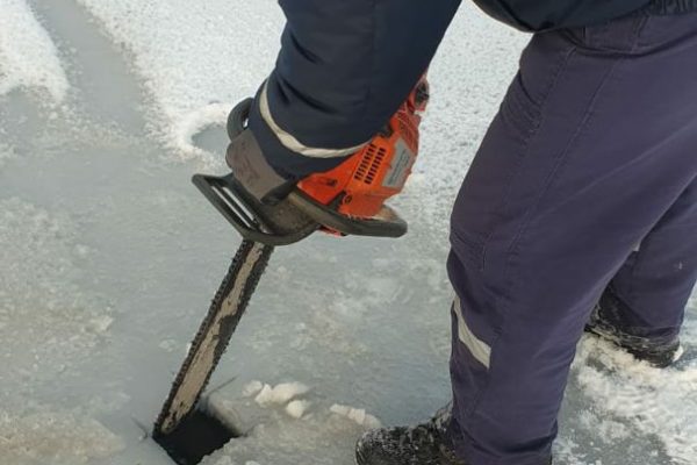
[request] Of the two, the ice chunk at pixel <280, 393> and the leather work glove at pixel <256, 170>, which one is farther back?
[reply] ice chunk
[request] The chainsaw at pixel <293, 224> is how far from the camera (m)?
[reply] 2.15
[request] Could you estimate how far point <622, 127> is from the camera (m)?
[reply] 1.99
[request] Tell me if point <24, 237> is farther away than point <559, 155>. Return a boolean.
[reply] True
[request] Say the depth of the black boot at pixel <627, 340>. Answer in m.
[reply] 2.80
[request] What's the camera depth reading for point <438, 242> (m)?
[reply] 3.09
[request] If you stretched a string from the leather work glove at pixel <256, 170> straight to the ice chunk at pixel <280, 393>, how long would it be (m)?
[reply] 0.71
